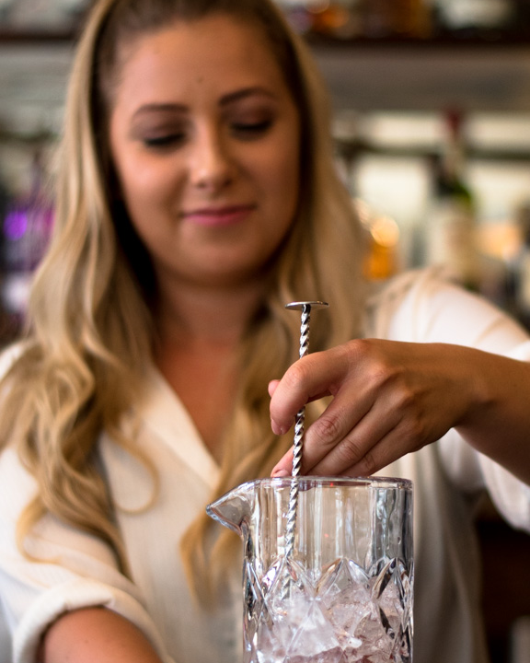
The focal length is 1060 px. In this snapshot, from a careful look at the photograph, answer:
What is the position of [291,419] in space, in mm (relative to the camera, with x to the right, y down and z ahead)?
(17, 56, 674)

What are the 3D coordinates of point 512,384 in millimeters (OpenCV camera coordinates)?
(196, 42, 832)

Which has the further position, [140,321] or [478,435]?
[140,321]

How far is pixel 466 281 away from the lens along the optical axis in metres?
2.04

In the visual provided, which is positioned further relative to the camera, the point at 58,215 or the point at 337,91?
the point at 337,91

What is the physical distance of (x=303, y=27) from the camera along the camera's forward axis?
2.07 meters

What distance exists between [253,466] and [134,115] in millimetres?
438

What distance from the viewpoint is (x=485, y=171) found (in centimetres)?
233

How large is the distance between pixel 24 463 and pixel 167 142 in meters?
0.41

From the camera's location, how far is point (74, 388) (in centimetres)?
126

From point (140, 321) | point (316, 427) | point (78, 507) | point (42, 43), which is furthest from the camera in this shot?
point (42, 43)

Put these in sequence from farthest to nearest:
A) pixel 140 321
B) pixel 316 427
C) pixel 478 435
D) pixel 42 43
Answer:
1. pixel 42 43
2. pixel 140 321
3. pixel 478 435
4. pixel 316 427

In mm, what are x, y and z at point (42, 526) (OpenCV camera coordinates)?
(-239, 209, 1133)

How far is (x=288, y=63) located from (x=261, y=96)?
135 mm

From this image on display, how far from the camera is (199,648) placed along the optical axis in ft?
3.84

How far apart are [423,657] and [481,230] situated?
122 cm

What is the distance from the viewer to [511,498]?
1.05 m

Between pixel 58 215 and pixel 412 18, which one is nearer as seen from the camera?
pixel 58 215

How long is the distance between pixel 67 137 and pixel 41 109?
39.0 inches

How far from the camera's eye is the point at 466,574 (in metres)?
1.24

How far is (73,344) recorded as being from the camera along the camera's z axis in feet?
4.36

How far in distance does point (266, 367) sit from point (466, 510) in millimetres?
297

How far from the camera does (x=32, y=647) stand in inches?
38.7
